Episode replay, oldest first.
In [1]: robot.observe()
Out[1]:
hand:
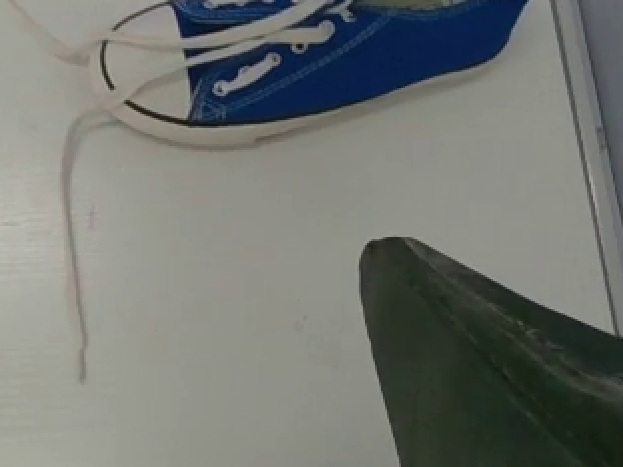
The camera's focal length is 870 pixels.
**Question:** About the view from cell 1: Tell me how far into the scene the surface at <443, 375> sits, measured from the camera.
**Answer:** Around 12.2 cm

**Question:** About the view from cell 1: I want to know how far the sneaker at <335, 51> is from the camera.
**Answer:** Around 49.3 cm

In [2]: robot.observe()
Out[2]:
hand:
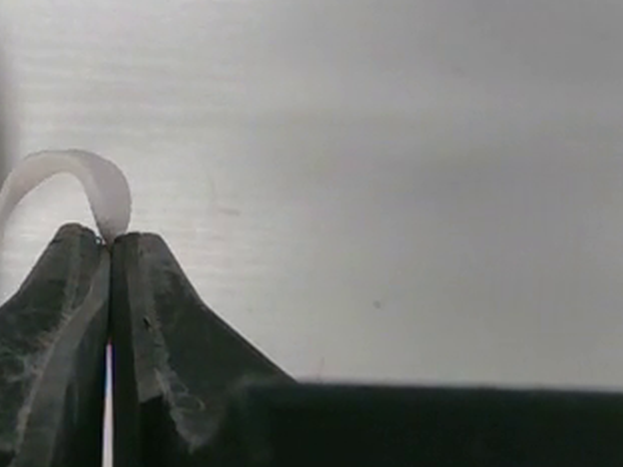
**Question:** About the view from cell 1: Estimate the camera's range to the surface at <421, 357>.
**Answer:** Around 13.0 cm

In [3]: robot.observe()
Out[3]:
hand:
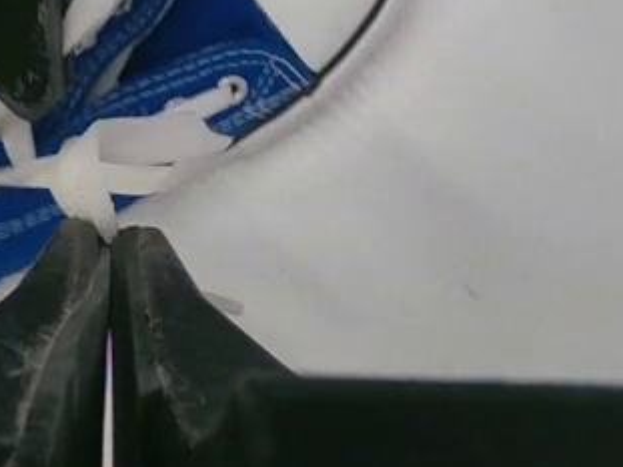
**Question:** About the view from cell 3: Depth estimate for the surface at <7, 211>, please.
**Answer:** Around 25.2 cm

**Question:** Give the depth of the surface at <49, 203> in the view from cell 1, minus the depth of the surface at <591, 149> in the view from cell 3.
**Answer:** 19.8 cm

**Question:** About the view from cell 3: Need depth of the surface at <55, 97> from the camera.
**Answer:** Around 20.6 cm

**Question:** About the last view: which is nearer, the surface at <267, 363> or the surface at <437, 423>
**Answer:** The surface at <437, 423>

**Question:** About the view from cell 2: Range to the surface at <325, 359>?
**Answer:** Around 31.4 cm

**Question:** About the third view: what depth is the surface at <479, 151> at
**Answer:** Around 30.2 cm

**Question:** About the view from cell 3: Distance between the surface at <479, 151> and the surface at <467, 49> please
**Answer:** Around 3.4 cm

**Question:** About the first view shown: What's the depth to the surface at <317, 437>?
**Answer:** Around 51.9 cm

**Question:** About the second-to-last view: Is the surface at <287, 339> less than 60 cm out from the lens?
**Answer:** Yes

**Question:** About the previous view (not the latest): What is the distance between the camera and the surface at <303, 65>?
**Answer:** Around 28.5 cm

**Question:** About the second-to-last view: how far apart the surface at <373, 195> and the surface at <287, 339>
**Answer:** Around 5.9 cm

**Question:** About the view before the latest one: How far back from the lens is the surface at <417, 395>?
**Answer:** Around 3.7 cm

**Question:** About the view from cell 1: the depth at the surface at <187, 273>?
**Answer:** Around 51.4 cm

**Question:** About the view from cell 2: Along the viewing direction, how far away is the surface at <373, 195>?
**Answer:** Around 29.8 cm

